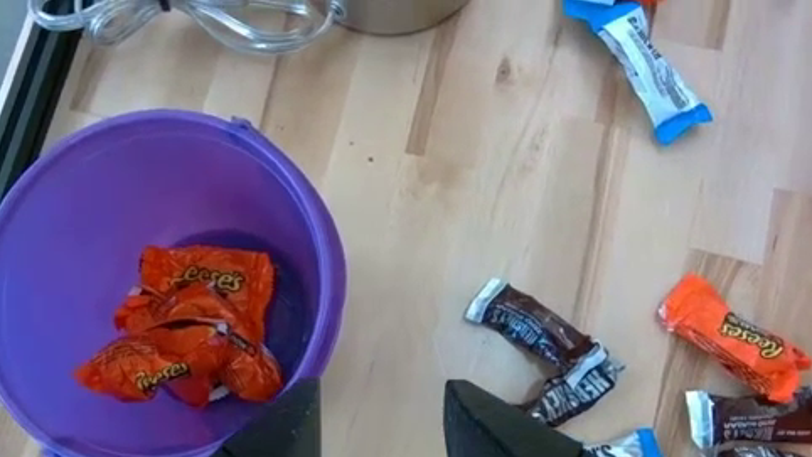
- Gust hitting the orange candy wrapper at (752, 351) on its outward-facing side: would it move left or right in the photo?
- left
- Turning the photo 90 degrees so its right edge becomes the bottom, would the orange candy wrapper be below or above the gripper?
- below
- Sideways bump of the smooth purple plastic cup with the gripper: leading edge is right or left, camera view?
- left
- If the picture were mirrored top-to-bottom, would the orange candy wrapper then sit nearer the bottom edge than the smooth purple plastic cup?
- no
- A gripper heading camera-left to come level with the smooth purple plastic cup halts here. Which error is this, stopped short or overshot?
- stopped short
